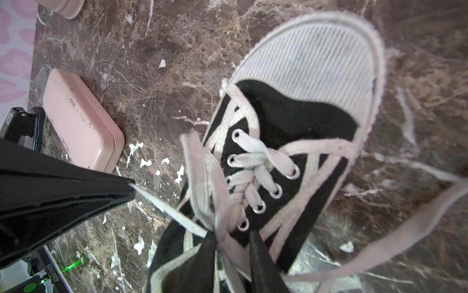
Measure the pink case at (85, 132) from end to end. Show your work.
Actual size: about 16.0 cm
Endpoints: (47, 81), (113, 169)
Size in the image = sqrt((113 - 47)^2 + (169 - 81)^2) = 110 px
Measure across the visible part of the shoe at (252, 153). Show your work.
Actual size: about 8.4 cm
Endpoints: (211, 118), (321, 212)
Size in the image = sqrt((321 - 211)^2 + (212 - 118)^2) = 145 px
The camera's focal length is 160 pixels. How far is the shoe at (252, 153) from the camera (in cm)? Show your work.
Depth = focal length * actual size / size in the image = 160 * 8.4 / 145 = 9.3 cm
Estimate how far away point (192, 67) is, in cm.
16.6
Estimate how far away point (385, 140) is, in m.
0.104
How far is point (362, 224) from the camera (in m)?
0.111
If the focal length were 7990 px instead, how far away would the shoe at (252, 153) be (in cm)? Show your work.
Depth = focal length * actual size / size in the image = 7990 * 8.4 / 145 = 462.9 cm
